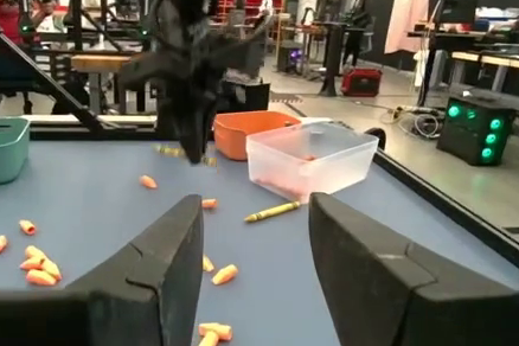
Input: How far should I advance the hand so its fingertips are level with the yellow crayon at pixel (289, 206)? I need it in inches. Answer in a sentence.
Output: Along the tool axis, the yellow crayon at pixel (289, 206) sits beyond the tool tip by 13.8 inches.
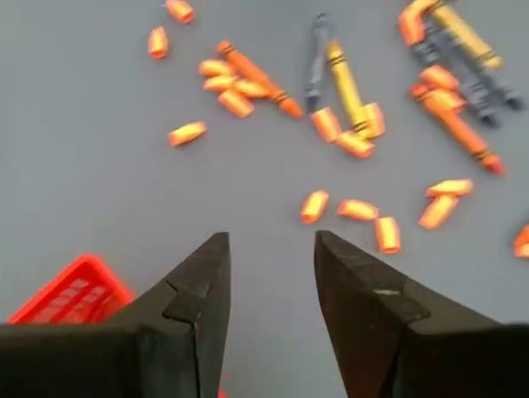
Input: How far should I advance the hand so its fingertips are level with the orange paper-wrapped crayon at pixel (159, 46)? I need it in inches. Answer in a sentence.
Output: Along the tool axis, the orange paper-wrapped crayon at pixel (159, 46) sits beyond the tool tip by 8.8 inches.
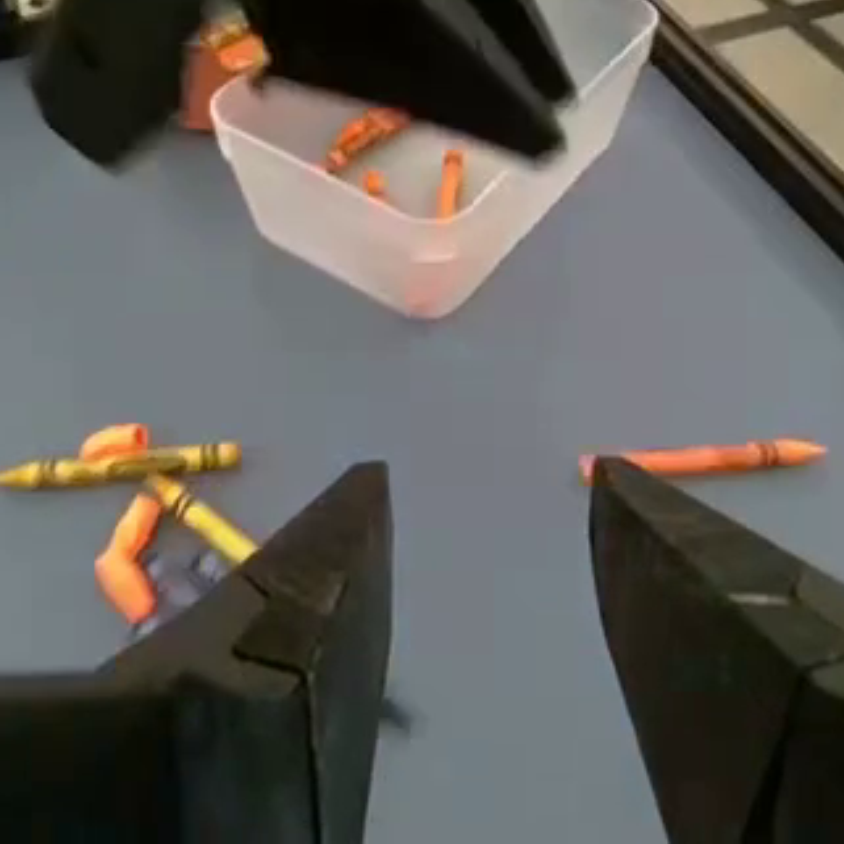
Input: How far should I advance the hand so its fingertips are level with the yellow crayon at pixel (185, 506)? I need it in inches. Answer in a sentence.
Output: Along the tool axis, the yellow crayon at pixel (185, 506) sits beyond the tool tip by 6.9 inches.
